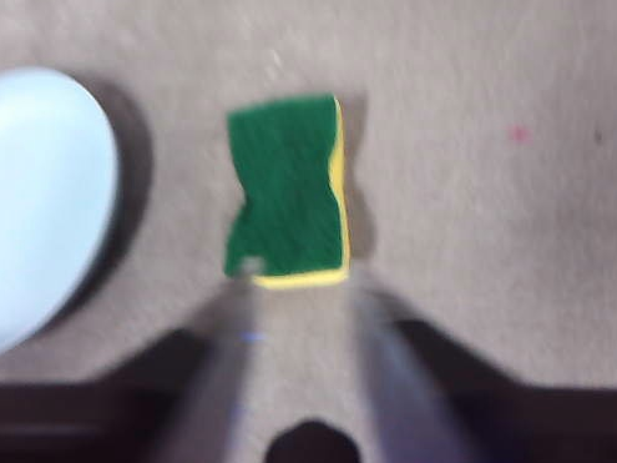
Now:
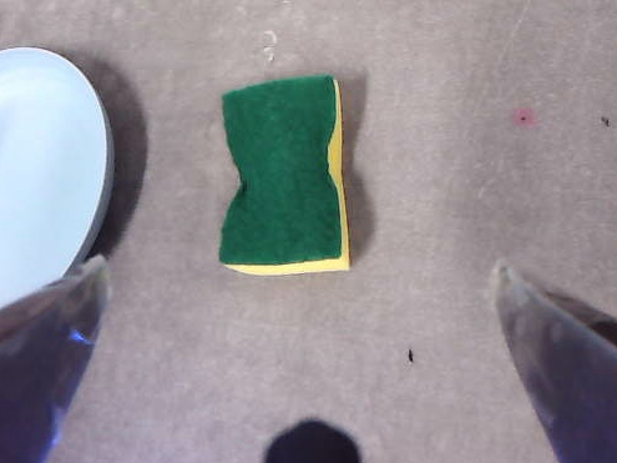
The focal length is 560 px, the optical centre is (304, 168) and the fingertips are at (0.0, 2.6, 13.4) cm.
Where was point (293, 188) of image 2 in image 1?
[295, 204]
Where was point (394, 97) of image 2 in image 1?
[394, 115]
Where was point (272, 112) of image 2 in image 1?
[275, 132]
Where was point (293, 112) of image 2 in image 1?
[296, 132]
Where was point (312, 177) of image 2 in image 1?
[314, 193]
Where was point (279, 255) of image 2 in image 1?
[282, 267]
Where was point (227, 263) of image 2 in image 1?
[231, 277]
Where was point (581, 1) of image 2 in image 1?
[572, 22]
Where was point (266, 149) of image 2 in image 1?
[269, 167]
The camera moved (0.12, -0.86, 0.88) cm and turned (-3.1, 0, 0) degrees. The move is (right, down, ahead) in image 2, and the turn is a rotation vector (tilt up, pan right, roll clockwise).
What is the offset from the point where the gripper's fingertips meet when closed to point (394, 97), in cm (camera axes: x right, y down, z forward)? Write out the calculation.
Same point in image 1: (394, 115)
Lens distortion: small
Corrected for the turn = (394, 115) rotated by (3.1, 0, 0) degrees = (395, 84)
Parallax in y = 84 - 97 = -13 px
Pixels from centre = 84 - 168 = -84 px
Depth = (focal length * move down - pixels from centre * move ahead) / parallax = (560 * (-0.86) - (-84) * 0.88) / (-13) = (-481.6 - (-73.92)) / (-13) = -407.68 / (-13) = 31.4 cm
Right of the camera = (x - centre x) * depth / focal length = (394 - 304) * 31.4 / 560 = 5.0 cm
Down from the camera = (y - centre y) * depth / focal length = (97 - 168) * 31.4 / 560 = -4.0 cm
Offset = (right, down, depth) - fingertips = (5.0, -4.0, 31.4) - (0.0, 2.6, 13.4) = (5.0, -6.6, 18.0) cm
Between the fingers? no
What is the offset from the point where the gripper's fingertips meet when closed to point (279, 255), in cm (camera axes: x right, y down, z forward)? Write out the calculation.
Same point in image 1: (282, 267)
Lens distortion: small
Corrected for the turn = (282, 267) rotated by (3.1, 0, 0) degrees = (282, 236)
Parallax in y = 236 - 255 = -19 px
Pixels from centre = 236 - 168 = 68 px
Depth = (focal length * move down - pixels from centre * move ahead) / parallax = (560 * (-0.86) - 68 * 0.88) / (-19) = (-481.6 - 59.84) / (-19) = -541.44 / (-19) = 28.5 cm
Right of the camera = (x - centre x) * depth / focal length = (279 - 304) * 28.5 / 560 = -1.3 cm
Down from the camera = (y - centre y) * depth / focal length = (255 - 168) * 28.5 / 560 = 4.4 cm
Offset = (right, down, depth) - fingertips = (-1.3, 4.4, 28.5) - (0.0, 2.6, 13.4) = (-1.3, 1.8, 15.1) cm
Between the fingers? no
